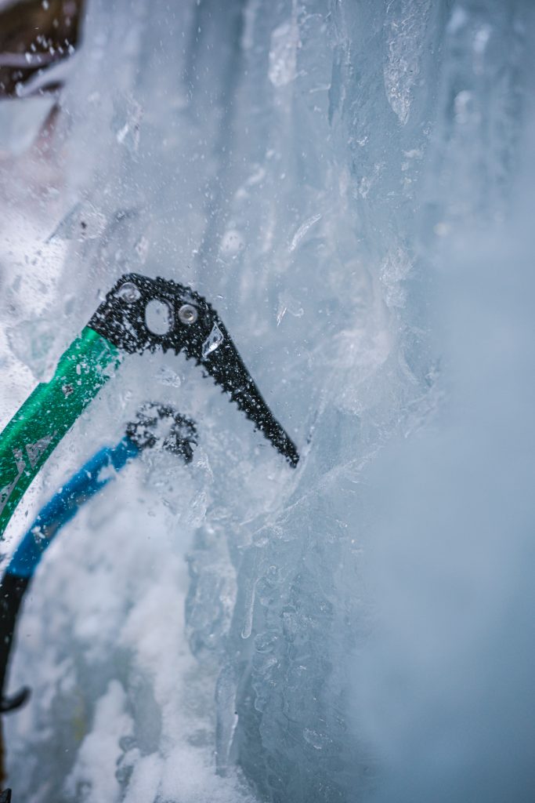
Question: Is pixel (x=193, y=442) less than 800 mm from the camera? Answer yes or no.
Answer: Yes.

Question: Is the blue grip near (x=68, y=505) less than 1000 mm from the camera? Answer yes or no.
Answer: Yes.

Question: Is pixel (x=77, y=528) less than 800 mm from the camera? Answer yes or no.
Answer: Yes.

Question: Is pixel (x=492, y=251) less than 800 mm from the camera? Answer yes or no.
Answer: Yes.

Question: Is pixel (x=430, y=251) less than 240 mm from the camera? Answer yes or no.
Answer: No.

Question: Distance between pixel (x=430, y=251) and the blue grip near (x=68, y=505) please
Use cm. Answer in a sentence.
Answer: The real-world distance between pixel (x=430, y=251) and the blue grip near (x=68, y=505) is approximately 41.3 cm.

